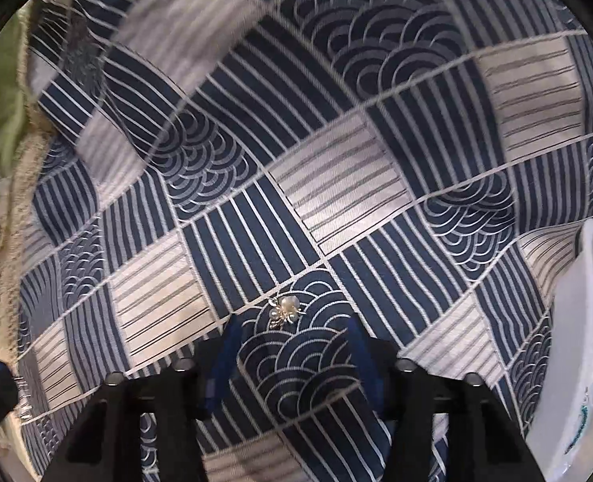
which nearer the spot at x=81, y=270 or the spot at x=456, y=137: The spot at x=456, y=137.
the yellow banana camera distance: Can't see any yellow banana.
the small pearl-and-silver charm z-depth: 13.9 cm.
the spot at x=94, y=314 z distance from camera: 13.9 cm.
